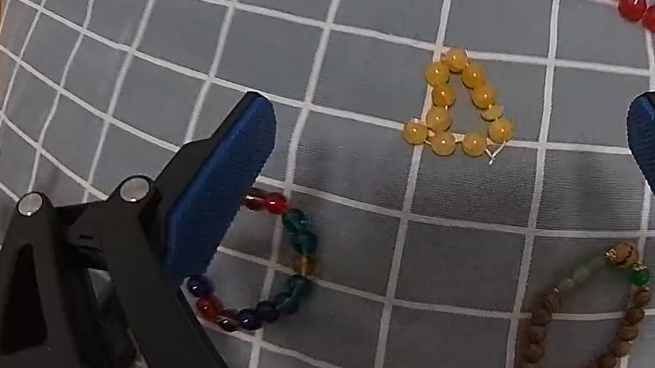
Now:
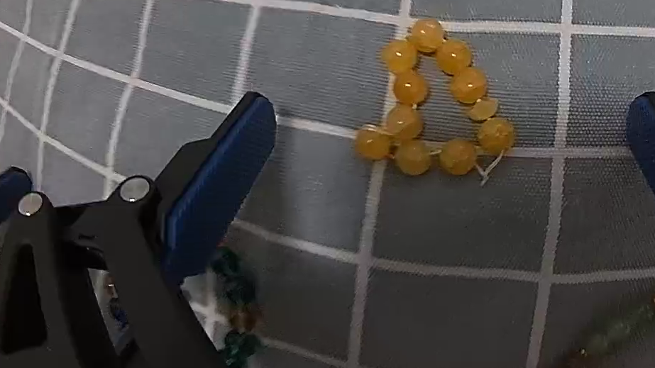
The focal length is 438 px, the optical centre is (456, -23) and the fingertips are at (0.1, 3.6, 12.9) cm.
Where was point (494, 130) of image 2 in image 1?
[500, 127]
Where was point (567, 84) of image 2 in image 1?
[549, 99]
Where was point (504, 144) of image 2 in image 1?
[505, 137]
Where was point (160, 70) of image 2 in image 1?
[238, 72]
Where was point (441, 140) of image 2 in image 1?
[463, 132]
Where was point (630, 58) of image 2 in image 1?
[594, 85]
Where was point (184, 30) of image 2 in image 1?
[262, 42]
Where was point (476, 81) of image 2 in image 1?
[489, 93]
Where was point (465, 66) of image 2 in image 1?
[482, 82]
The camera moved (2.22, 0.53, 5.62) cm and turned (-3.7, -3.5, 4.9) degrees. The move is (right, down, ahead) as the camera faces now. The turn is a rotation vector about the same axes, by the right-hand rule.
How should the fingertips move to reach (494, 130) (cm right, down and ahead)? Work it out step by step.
In image 1: (500, 127)
Lens distortion: small
Corrected for the turn = (500, 127) rotated by (3.7, 3.5, -4.9) degrees = (537, 92)
Parallax in x = 537 - 494 = 43 px
Pixels from centre = 537 - 456 = 81 px
Depth = (focal length * move right - pixels from centre * move ahead) / parallax = (438 * 2.22 - 81 * 5.62) / 43 = (972.36 - 455.22) / 43 = 517.14 / 43 = 12.0 cm
Right of the camera: about 1.1 cm
Down from the camera: about 4.4 cm
From the fingertips = (right, down, depth) - fingertips = (1.1, 4.4, 12.0) - (0.1, 3.6, 12.9) = (1.0, 0.8, -0.9) cm
Would closing now pinch that exact spot? yes
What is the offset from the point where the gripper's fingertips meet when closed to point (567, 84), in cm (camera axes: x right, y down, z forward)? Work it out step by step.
In image 1: (549, 99)
Lens distortion: too large to triangulate
Estimated depth: about 12.1 cm
Right of the camera: about 3.2 cm
Down from the camera: about 3.1 cm
From the fingertips = (right, down, depth) - fingertips = (3.2, 3.1, 12.1) - (0.1, 3.6, 12.9) = (3.1, -0.5, -0.8) cm
Would closing now pinch that exact spot? maybe
